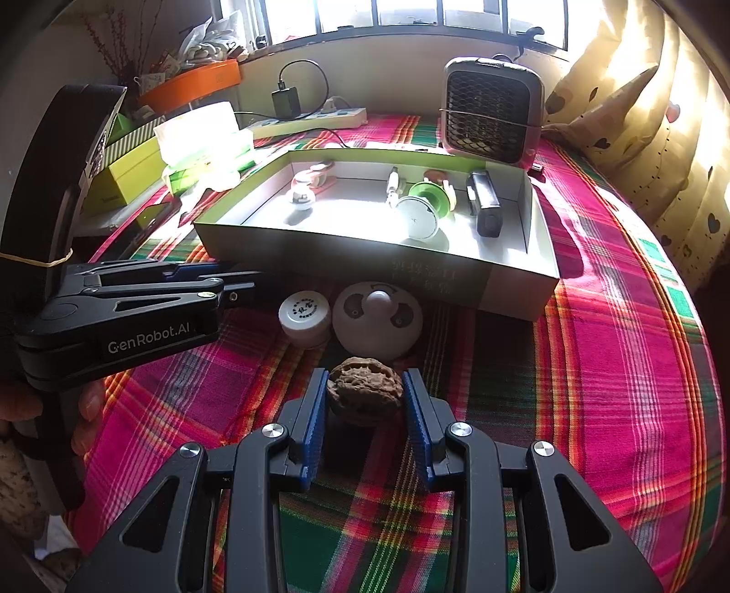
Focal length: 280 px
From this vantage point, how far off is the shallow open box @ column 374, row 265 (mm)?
About 151 mm
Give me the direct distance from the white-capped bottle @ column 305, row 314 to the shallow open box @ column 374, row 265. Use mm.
About 45 mm
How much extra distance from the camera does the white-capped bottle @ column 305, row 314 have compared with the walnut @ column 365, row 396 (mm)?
About 36 mm
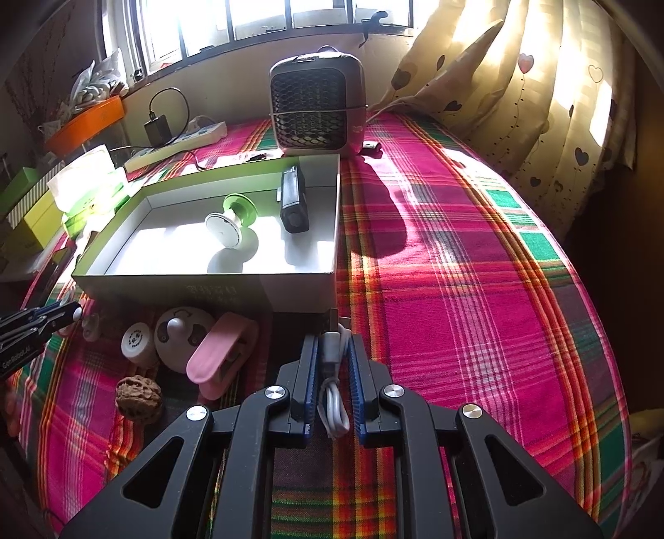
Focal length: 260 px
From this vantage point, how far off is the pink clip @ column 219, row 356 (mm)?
About 113 mm
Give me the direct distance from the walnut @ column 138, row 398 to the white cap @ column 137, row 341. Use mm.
About 42 mm
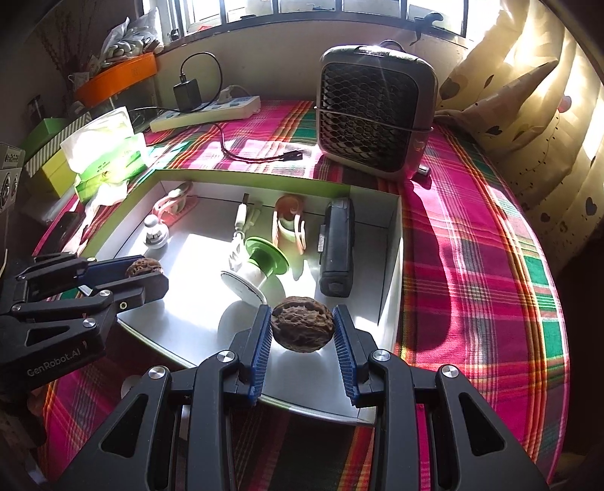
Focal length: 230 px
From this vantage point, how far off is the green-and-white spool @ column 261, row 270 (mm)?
About 136 mm
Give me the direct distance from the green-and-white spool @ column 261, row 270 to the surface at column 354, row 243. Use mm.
About 76 mm
